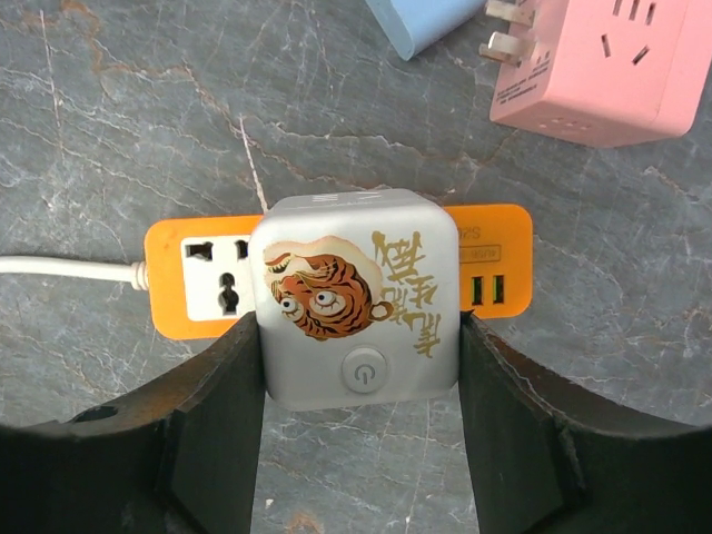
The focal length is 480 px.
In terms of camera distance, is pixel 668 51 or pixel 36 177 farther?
pixel 36 177

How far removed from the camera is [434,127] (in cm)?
22.2

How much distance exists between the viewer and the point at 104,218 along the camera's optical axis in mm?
216

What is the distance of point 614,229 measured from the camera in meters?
0.237

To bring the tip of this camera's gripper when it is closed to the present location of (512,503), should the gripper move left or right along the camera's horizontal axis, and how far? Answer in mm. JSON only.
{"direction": "right", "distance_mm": 26}

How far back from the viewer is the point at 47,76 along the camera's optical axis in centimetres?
20.6

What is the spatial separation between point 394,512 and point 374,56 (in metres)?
0.226

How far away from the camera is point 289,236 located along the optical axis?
12.4 cm

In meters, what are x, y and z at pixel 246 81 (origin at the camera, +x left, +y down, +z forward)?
(0.048, -0.081, 0.213)

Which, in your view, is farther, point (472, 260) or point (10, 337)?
point (10, 337)

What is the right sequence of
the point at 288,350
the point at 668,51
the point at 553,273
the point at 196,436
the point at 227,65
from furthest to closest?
the point at 553,273
the point at 227,65
the point at 668,51
the point at 288,350
the point at 196,436

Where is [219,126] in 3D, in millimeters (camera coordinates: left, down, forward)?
(60, -62, 215)

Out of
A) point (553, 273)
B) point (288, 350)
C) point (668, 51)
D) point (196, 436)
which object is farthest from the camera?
point (553, 273)

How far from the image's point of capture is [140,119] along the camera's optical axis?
0.211m

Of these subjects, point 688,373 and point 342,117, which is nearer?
point 342,117

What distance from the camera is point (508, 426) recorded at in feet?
0.288

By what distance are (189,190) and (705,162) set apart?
253mm

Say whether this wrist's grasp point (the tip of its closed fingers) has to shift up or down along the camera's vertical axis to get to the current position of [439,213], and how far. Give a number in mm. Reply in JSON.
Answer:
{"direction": "up", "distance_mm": 31}

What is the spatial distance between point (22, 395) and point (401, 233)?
0.205 meters

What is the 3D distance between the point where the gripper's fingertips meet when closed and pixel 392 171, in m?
0.097

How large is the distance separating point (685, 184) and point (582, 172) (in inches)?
2.23

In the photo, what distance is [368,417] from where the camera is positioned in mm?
241

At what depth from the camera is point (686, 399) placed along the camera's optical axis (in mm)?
255

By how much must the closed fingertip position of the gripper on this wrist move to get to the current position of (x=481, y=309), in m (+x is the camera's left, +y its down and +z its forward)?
(-0.049, 0.001, 0.050)

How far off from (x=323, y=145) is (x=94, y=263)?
11.5 cm

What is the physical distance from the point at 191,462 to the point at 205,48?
0.613 ft

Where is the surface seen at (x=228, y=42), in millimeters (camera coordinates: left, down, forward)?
(55, -97, 210)
